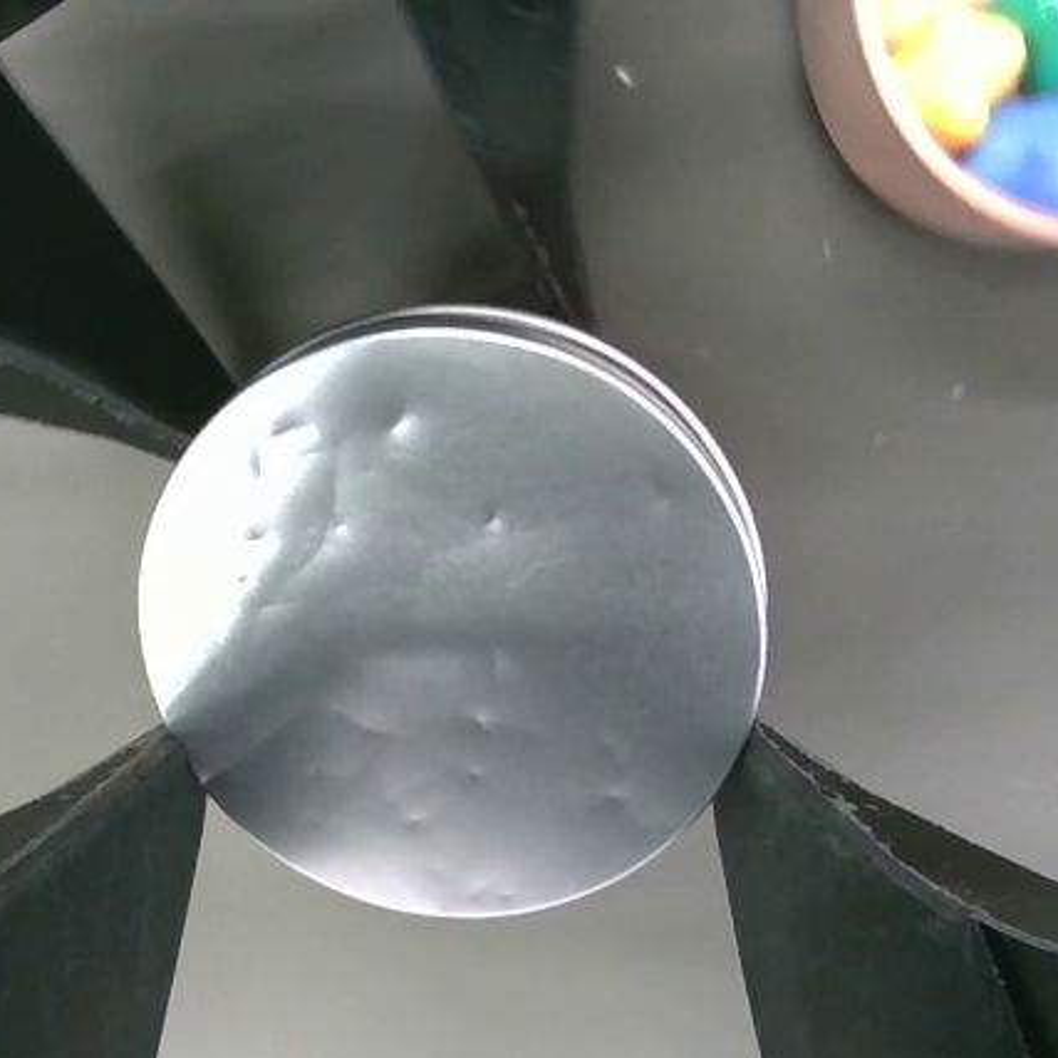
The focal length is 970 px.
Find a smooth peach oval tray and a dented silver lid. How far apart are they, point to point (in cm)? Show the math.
Smooth peach oval tray: pixel (878, 135), depth: about 13.2 cm
Dented silver lid: pixel (454, 588), depth: about 12.2 cm
Difference across the image: about 8.5 cm
Depth difference = 13.2 - 12.2 = 1.0 cm
Distance = sqrt(difference across the image^2 + depth difference^2) = sqrt(8.5^2 + 1.0^2) = 8.6 cm
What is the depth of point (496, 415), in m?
0.115
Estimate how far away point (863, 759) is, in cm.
19.5
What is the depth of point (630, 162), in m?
0.166
